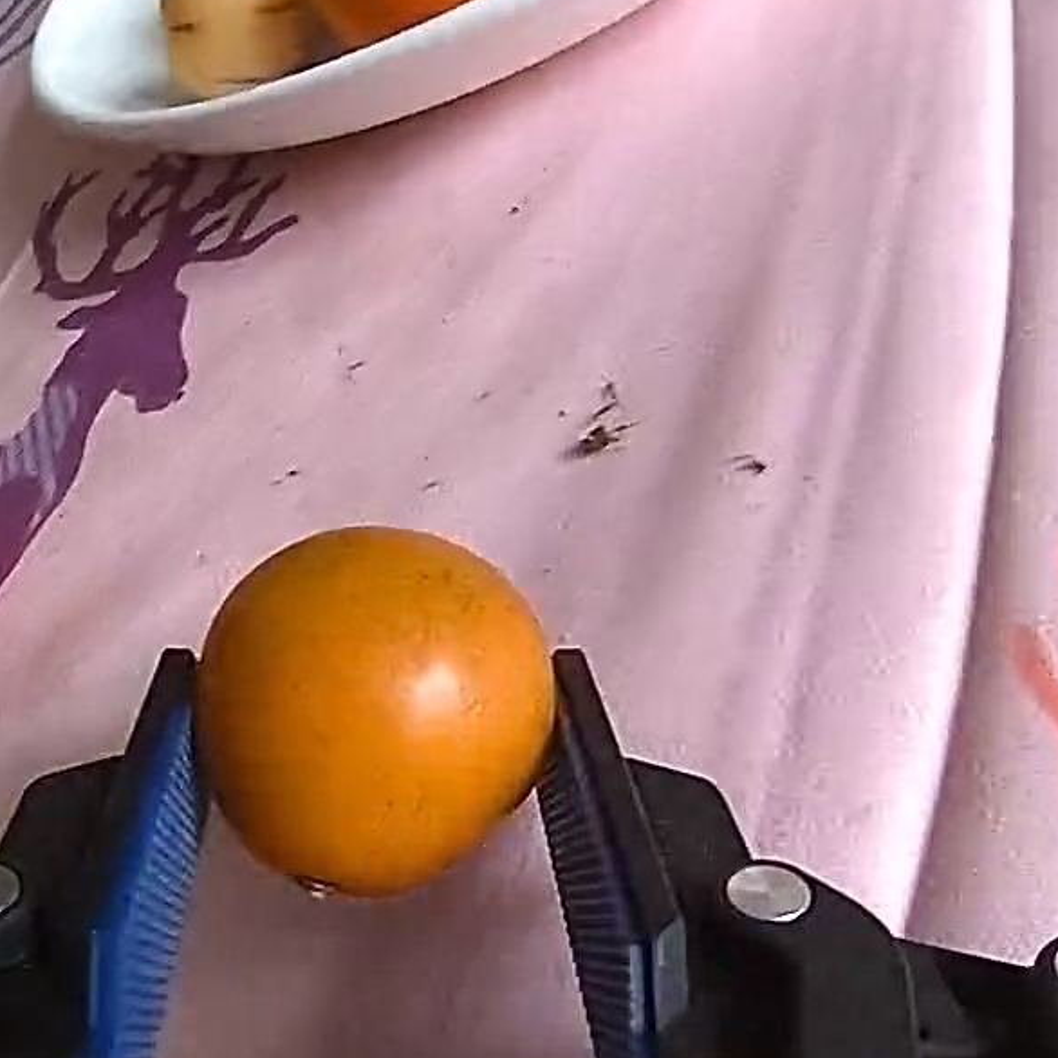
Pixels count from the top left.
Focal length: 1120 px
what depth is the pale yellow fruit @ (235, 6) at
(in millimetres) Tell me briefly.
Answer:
Measured from the camera, the pale yellow fruit @ (235, 6) is 244 mm away.
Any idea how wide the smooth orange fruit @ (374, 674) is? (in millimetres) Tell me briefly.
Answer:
Side to side, the width of the smooth orange fruit @ (374, 674) is about 36 mm.
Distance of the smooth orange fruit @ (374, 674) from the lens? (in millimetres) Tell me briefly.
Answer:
In camera coordinates, the smooth orange fruit @ (374, 674) has a depth of 101 mm.
